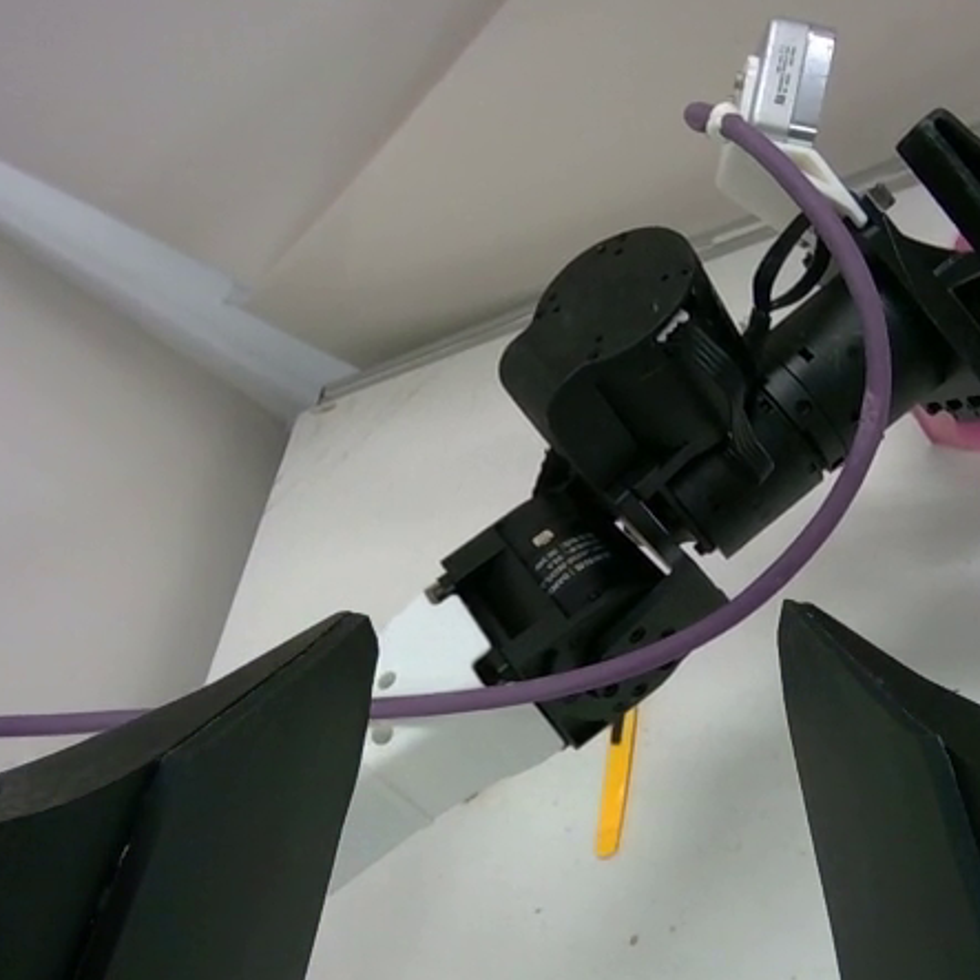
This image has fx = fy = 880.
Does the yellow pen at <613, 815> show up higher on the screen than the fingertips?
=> no
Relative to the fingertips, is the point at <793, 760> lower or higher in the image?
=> lower
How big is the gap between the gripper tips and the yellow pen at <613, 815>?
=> 39.3cm
